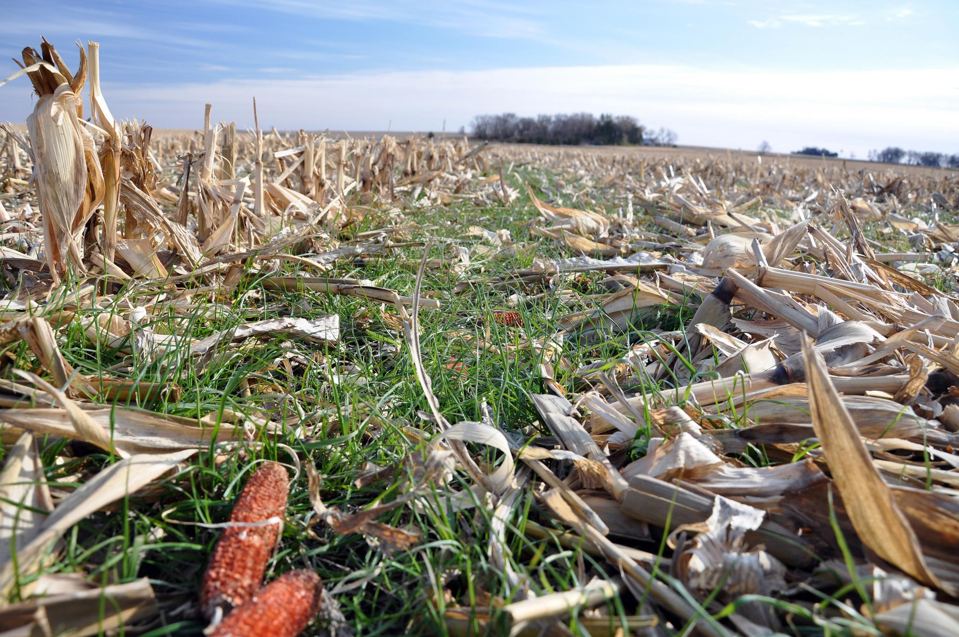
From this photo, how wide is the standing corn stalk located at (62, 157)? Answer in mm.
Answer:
108 mm
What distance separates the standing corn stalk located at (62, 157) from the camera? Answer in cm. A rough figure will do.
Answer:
121 cm
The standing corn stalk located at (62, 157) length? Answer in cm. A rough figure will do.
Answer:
42 cm
